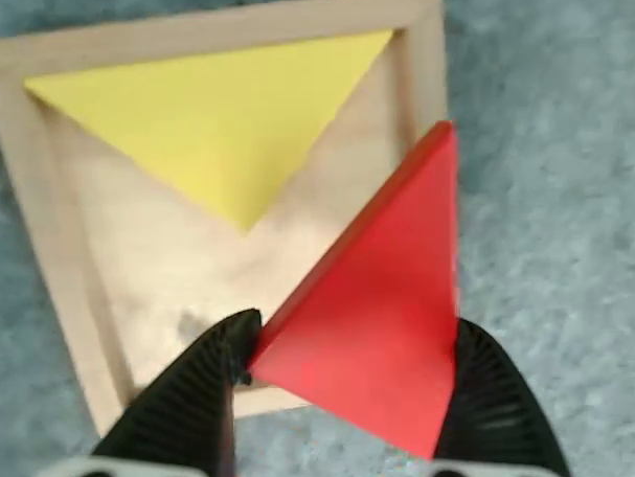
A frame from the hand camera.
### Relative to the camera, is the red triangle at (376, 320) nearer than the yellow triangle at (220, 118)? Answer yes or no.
Yes

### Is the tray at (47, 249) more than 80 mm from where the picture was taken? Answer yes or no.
Yes

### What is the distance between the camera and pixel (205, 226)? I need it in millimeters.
Around 144 mm

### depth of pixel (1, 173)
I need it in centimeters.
Around 13.6 cm

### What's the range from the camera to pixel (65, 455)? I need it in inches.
Around 6.5 in

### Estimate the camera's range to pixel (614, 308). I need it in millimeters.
Around 169 mm

